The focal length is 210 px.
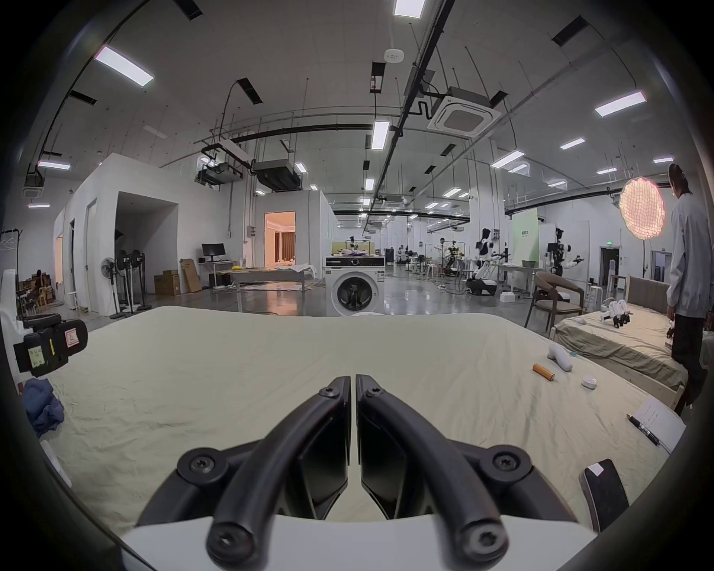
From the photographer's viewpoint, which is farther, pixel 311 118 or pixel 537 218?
pixel 311 118

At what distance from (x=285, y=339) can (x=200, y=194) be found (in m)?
6.40

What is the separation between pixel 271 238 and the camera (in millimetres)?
6963

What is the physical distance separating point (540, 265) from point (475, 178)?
152.33 inches

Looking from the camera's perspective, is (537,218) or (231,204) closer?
(537,218)

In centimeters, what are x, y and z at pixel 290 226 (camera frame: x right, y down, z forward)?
(-234.7, -211.2, 701.4)

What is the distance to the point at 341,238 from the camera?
8.05 meters

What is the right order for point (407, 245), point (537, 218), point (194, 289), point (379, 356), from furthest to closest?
point (407, 245) > point (194, 289) > point (537, 218) > point (379, 356)

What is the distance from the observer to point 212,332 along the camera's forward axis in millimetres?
697

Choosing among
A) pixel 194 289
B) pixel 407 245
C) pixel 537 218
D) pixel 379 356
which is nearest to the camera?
pixel 379 356

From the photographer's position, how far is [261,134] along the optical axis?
3.65m

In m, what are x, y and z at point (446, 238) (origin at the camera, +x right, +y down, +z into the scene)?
(3.486, -1.863, 7.714)

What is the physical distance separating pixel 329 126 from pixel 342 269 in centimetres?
374.9

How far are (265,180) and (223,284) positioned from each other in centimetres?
327.8

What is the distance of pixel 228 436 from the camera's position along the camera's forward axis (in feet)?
0.82

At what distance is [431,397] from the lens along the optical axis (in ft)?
1.27

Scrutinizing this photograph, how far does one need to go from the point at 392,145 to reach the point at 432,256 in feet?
15.04

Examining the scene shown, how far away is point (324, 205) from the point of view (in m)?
7.24

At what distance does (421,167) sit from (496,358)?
377.84 inches

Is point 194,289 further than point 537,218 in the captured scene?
Yes

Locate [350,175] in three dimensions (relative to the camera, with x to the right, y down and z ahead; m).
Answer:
(-0.294, -4.744, 8.280)

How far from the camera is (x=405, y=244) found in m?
7.93

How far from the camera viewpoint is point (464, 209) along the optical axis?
25.903 ft
